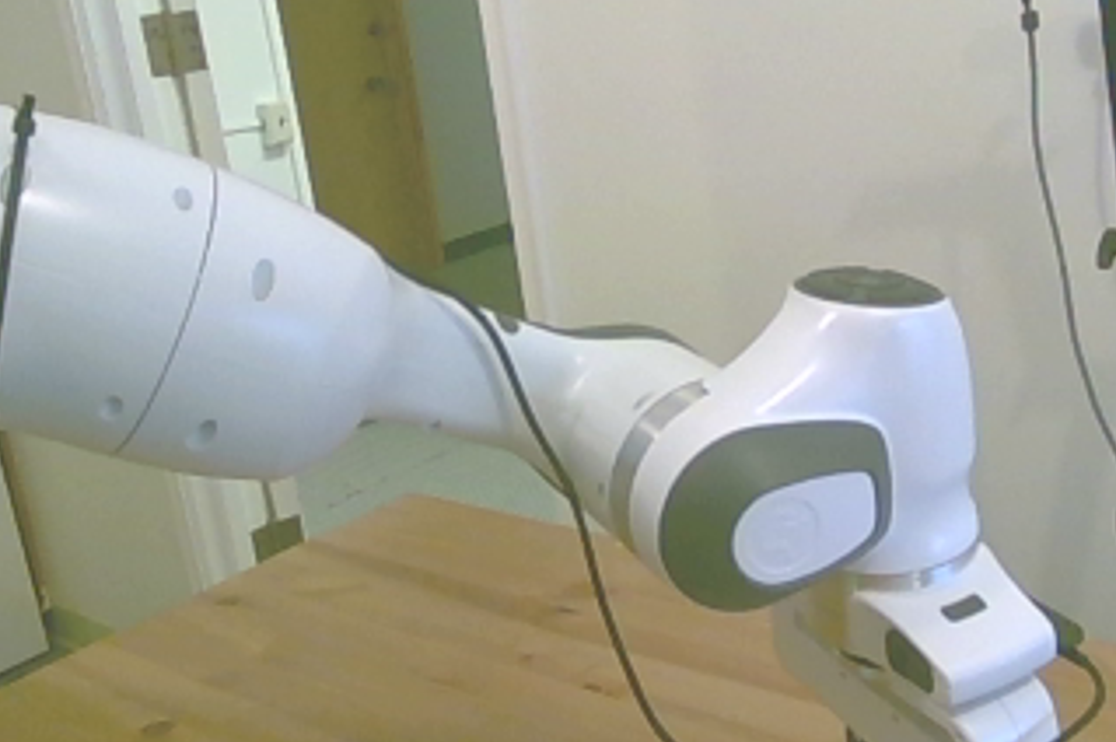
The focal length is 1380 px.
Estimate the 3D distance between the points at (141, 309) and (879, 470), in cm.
30.8
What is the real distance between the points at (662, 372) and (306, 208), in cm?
20.5
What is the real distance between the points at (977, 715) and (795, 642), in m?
0.163
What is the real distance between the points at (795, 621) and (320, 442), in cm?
35.2
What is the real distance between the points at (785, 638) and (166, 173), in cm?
45.3
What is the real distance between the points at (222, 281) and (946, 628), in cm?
35.5
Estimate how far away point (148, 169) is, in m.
0.451
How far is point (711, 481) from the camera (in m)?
0.561
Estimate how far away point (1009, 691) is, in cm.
61.4
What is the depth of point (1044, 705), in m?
0.613
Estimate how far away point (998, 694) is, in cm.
61.3
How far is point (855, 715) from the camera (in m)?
0.712
